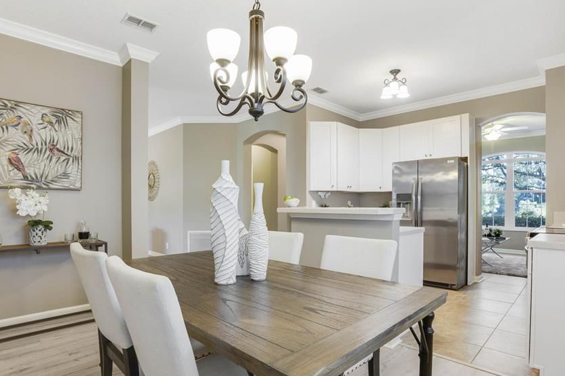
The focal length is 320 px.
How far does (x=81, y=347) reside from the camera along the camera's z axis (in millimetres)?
2365

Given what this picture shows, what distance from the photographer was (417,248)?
10.3 ft

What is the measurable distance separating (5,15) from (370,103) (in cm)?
429

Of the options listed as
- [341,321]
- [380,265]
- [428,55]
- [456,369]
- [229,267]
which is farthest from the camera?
[428,55]

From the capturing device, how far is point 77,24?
2.77m

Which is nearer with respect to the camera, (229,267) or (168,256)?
(229,267)

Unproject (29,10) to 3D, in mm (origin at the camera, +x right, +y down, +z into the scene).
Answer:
(-2031, -1418, 2577)

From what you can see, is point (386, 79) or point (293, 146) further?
point (293, 146)

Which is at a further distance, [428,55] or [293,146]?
[293,146]

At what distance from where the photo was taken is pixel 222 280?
1.46 m

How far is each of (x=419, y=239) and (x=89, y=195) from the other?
3344 millimetres

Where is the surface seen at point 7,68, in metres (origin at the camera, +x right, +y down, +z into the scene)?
(-2.41, -1.04, 2.78)

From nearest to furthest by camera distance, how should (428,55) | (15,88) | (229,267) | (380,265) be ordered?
(229,267) → (380,265) → (15,88) → (428,55)

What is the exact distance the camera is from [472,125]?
444cm

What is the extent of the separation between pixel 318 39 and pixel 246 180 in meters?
3.14

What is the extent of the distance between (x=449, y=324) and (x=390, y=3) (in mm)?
2803

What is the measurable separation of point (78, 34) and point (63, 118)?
2.54ft

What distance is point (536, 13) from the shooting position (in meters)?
2.65

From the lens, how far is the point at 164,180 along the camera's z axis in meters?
6.36

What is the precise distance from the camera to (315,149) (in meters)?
4.50

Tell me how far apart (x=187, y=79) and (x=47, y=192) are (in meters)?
2.05

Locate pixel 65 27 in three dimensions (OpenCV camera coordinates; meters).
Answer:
(-1.91, -1.40, 2.82)

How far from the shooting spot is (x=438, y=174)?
4.27 metres
